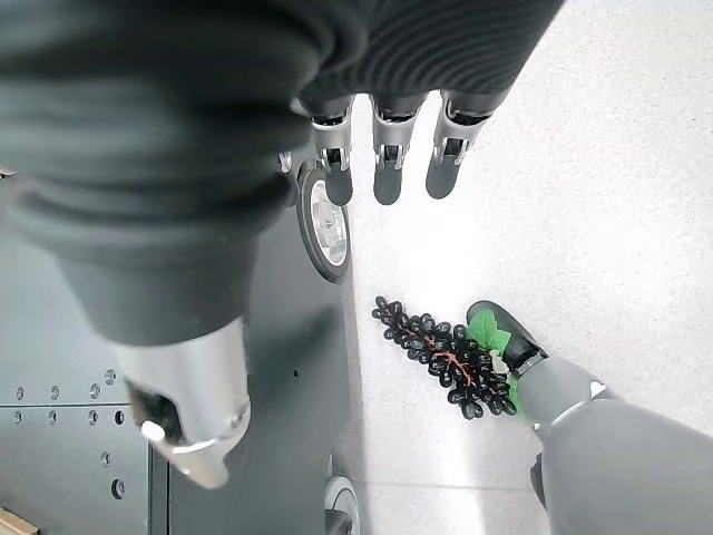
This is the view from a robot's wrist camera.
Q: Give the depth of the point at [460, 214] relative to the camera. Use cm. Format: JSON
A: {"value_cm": 61.6}
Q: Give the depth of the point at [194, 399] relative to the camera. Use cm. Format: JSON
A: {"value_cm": 7.1}
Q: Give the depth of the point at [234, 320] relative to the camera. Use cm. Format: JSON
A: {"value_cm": 6.8}
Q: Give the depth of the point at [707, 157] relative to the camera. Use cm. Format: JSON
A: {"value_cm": 50.5}
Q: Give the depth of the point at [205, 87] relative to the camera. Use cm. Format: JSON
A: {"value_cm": 4.6}
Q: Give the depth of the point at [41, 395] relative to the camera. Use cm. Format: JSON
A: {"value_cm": 28.3}
